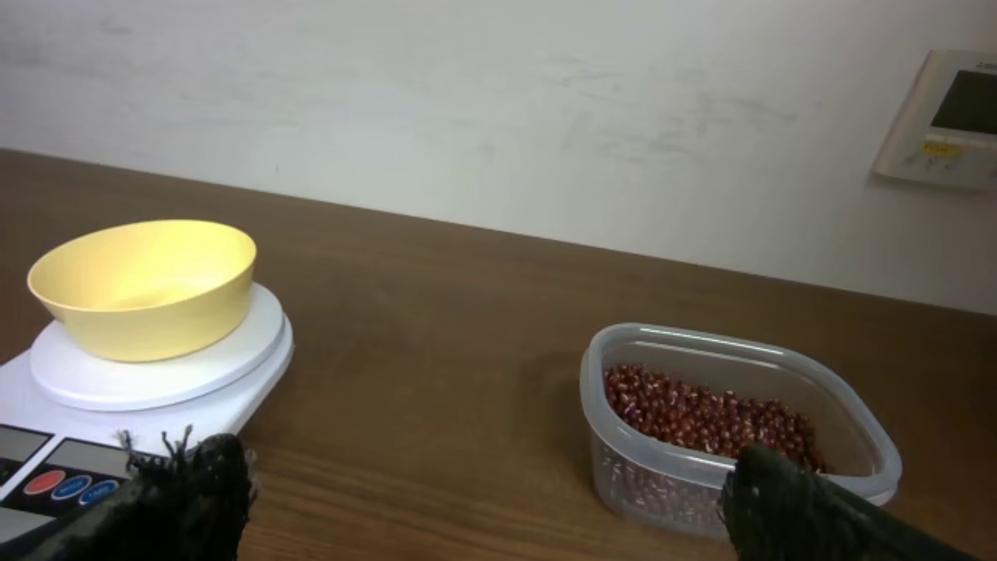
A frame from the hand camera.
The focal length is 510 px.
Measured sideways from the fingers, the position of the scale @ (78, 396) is 23.1 cm left.
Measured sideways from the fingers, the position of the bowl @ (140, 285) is 25.2 cm left.
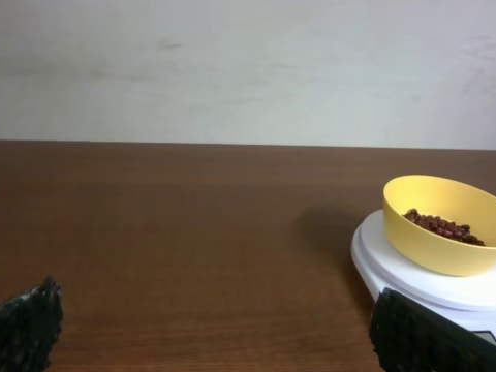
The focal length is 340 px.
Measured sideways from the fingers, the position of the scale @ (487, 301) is 22.8 cm right.
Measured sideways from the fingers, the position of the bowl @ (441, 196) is 23.9 cm right.
